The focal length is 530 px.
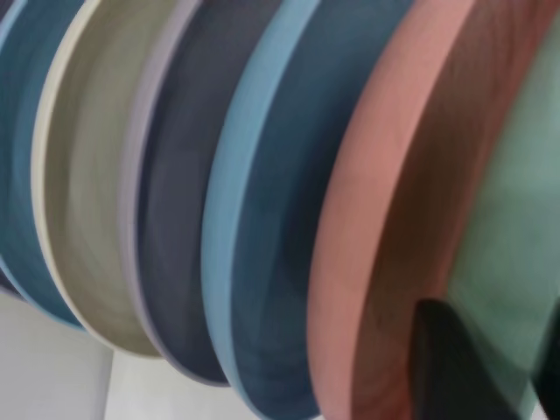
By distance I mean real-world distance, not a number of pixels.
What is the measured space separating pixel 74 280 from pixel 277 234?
8.4 cm

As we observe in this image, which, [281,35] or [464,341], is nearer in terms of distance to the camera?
[464,341]

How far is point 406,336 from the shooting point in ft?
0.437

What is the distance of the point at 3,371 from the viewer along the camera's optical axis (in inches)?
16.38

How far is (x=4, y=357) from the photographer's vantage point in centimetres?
41.7

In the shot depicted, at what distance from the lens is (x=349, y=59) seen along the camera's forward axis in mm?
137

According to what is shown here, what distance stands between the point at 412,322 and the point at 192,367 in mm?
80

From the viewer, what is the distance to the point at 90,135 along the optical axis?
0.174m

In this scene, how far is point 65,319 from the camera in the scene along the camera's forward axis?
0.724 feet

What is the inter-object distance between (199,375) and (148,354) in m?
0.037

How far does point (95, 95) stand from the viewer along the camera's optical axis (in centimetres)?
17.1

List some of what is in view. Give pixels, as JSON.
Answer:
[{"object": "green plate", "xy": [516, 219]}, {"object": "pink plate", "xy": [385, 219]}]

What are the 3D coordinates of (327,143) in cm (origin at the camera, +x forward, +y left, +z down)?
(14.1, -1.1, -1.9)

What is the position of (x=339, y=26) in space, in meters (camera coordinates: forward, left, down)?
(0.133, -0.013, -0.047)

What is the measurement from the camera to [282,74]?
0.126 meters

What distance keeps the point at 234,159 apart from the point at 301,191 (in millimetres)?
20

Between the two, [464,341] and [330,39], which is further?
[330,39]

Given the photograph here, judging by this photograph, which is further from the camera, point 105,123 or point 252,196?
point 105,123
